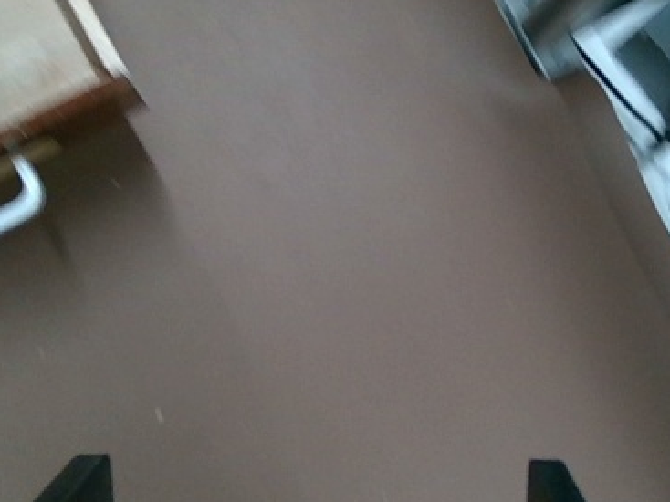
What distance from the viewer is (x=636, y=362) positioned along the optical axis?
0.612 m

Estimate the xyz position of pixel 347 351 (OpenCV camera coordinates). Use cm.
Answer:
(1.1, 8.3, 59.2)

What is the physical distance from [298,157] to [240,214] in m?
0.068

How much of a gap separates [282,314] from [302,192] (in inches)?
4.06

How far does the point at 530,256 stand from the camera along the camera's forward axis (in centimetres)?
60.9

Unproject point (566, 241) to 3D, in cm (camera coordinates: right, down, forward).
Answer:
(20.5, -0.8, 61.3)

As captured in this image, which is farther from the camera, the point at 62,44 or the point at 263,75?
the point at 263,75

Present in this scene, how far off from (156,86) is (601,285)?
419mm

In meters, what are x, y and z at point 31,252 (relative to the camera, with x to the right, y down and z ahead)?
(-0.240, 0.001, 0.573)

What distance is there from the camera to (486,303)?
1.987 feet

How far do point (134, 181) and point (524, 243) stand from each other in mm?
334

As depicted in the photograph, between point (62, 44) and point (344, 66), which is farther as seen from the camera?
point (344, 66)

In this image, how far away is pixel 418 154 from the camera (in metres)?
0.608

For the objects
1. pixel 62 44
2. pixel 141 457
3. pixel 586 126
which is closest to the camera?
pixel 62 44

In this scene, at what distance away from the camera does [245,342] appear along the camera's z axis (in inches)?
23.05

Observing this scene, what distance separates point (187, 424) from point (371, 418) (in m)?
0.149

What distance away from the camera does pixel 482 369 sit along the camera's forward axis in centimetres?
60.1

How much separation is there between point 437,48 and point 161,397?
374 mm

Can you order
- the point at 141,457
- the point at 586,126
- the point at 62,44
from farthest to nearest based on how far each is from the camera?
the point at 586,126 → the point at 141,457 → the point at 62,44

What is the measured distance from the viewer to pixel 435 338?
23.60 inches

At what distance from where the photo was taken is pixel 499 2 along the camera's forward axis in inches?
24.48

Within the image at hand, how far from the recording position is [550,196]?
2.017 feet

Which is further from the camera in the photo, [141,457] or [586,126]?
[586,126]
